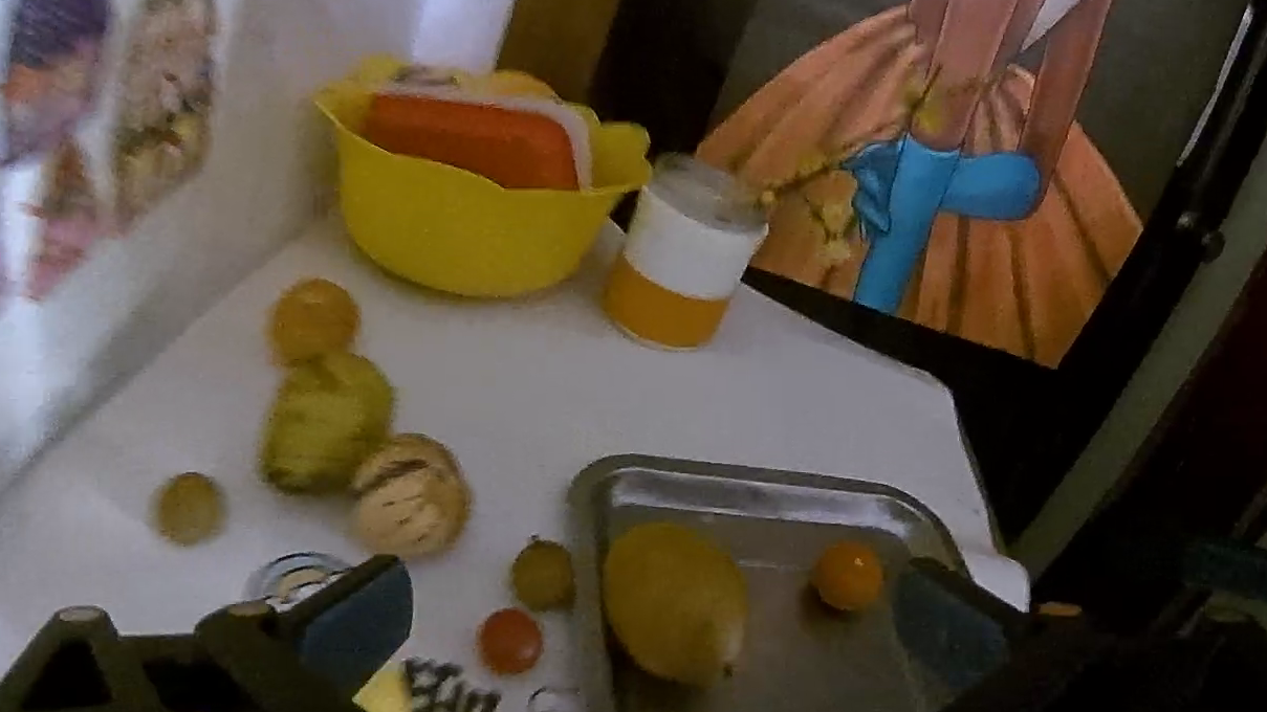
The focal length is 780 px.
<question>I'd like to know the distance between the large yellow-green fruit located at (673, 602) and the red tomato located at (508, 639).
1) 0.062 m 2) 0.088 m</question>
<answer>1) 0.062 m</answer>
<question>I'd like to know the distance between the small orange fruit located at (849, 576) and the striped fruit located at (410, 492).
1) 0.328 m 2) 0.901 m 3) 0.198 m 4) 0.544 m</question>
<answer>3) 0.198 m</answer>
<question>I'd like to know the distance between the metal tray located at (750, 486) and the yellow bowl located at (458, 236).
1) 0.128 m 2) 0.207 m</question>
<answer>2) 0.207 m</answer>
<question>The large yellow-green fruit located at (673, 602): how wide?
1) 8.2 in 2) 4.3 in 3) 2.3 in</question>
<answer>3) 2.3 in</answer>
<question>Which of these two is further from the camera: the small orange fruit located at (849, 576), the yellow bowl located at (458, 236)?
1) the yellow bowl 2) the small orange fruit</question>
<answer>1) the yellow bowl</answer>
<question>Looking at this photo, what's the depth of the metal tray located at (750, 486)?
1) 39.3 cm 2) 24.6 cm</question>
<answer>1) 39.3 cm</answer>
